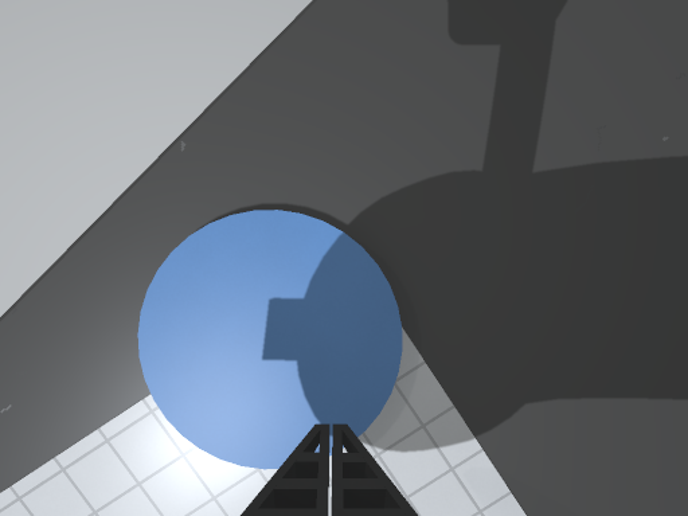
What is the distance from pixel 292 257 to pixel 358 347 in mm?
36

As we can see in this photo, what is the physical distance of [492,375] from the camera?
0.129m

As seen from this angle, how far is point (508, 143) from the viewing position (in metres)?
0.124

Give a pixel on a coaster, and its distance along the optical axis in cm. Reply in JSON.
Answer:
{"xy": [268, 336], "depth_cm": 12.3}

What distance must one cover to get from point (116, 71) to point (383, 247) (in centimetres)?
100.0

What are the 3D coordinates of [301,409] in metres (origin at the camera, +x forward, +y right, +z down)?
(0.125, -0.014, 0.049)

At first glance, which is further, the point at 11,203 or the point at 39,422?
the point at 11,203

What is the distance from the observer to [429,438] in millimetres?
130

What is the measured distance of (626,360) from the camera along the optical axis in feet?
0.425

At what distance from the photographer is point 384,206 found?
125mm

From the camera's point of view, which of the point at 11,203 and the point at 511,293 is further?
the point at 11,203

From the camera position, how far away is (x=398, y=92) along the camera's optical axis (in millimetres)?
123

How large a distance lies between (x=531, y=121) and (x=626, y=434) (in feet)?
0.365

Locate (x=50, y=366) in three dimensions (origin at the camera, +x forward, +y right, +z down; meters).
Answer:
(0.128, -0.098, 0.036)

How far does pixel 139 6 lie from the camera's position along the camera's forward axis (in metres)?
0.856

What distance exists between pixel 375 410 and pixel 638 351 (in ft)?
0.300

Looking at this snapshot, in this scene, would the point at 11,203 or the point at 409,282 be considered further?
the point at 11,203

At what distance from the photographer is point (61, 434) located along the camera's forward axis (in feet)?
0.424
